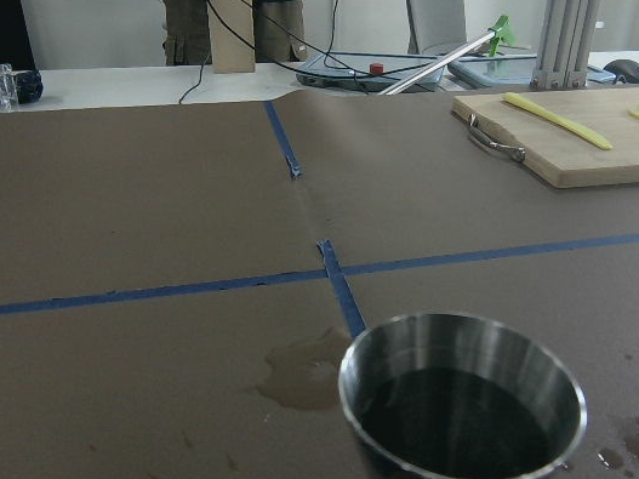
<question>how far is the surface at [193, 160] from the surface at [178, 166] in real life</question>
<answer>1.7 cm</answer>
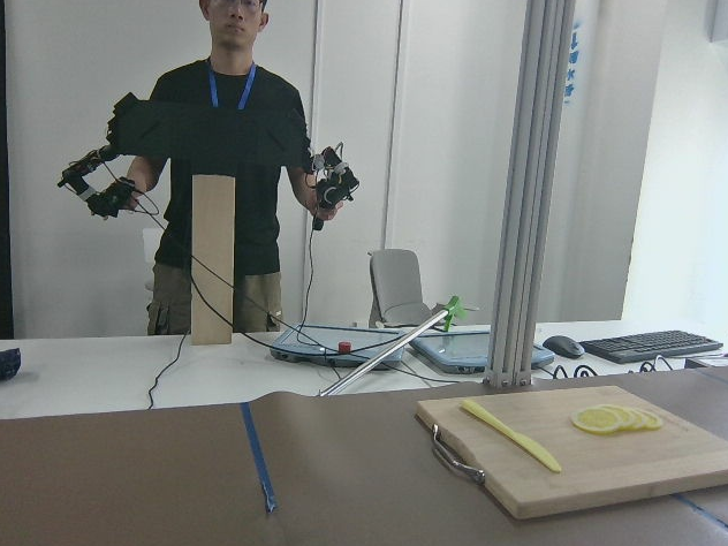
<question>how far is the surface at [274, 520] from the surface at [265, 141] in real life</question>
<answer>93.0 cm</answer>
